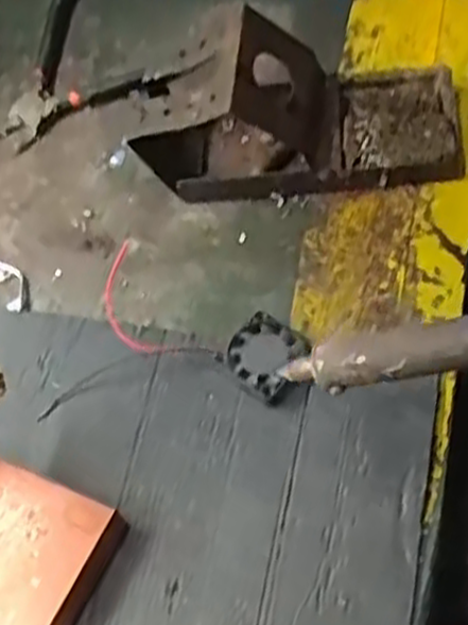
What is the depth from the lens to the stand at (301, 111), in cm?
47.1
